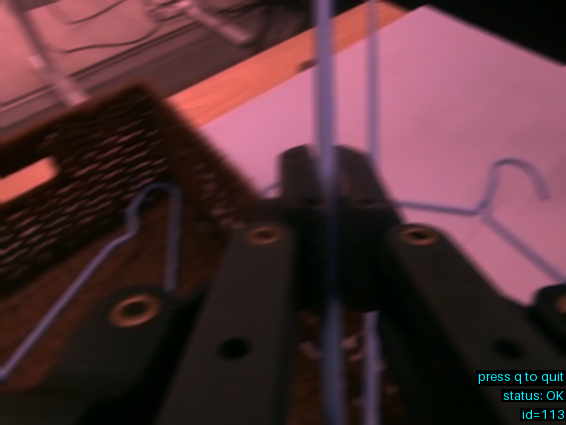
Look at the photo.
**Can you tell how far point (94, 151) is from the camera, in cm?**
31.5 centimetres.

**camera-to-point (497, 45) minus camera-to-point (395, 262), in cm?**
48.5 centimetres.

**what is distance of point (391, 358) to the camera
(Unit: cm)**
7.8 centimetres.

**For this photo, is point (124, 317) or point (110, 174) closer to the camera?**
Point (124, 317).

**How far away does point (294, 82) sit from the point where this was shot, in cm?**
50.5 centimetres.

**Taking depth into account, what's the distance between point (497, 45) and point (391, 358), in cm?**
63.1 centimetres.

